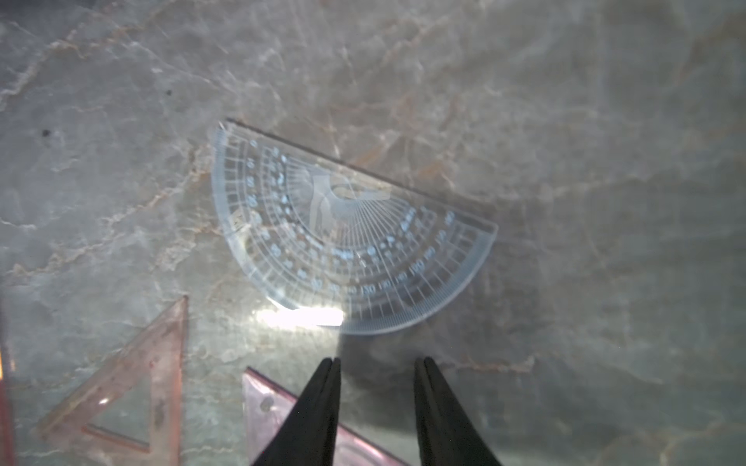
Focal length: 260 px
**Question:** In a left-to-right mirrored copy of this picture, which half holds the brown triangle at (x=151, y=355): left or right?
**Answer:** right

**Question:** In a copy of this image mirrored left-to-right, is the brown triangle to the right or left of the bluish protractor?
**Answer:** right

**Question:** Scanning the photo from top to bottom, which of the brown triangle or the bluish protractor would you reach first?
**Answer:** the bluish protractor

